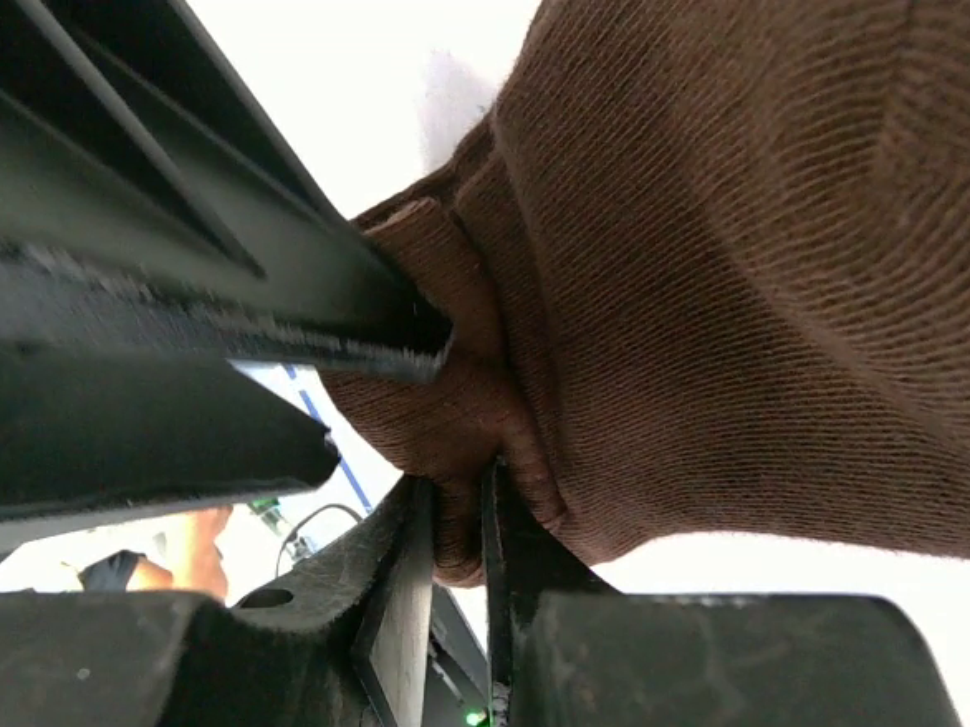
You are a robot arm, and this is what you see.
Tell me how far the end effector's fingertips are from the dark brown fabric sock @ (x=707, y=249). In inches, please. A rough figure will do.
3 inches.

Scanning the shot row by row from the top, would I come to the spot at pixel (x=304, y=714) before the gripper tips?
No.

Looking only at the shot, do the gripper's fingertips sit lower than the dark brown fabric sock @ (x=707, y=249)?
Yes.

